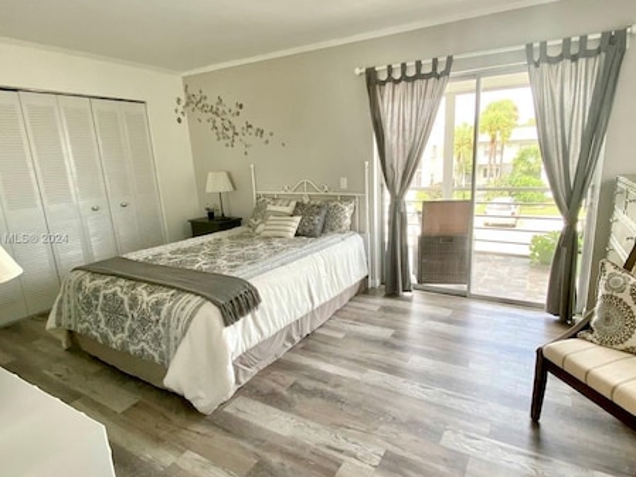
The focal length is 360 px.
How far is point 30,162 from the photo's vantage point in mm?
3553

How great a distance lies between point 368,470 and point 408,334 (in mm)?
1286

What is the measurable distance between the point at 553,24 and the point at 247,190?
3359 mm

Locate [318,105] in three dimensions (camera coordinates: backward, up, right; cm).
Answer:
(-372, 136, 2)

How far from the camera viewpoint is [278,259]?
2.72 m

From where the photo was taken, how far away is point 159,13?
280cm

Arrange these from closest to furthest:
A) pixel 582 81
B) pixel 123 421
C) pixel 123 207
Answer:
1. pixel 123 421
2. pixel 582 81
3. pixel 123 207

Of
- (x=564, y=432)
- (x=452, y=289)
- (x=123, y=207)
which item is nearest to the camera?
(x=564, y=432)

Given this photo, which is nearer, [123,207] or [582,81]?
[582,81]

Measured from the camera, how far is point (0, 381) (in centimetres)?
113

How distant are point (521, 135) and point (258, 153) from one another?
109 inches

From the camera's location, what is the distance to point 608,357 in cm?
157

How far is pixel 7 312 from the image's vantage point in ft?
11.5

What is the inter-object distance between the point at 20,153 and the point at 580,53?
471 cm

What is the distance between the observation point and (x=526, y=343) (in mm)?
2537

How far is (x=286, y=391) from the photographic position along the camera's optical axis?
2.24 meters

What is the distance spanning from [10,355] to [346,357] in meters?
2.55

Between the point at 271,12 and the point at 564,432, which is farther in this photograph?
the point at 271,12

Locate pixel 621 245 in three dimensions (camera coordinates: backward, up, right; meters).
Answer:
(-2.27, -0.05, 2.00)

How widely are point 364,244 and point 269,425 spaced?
2.09 metres

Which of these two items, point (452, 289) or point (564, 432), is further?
point (452, 289)

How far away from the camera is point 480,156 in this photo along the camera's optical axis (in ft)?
10.6

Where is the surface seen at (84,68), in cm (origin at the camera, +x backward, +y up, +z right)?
(-381, 171, -233)
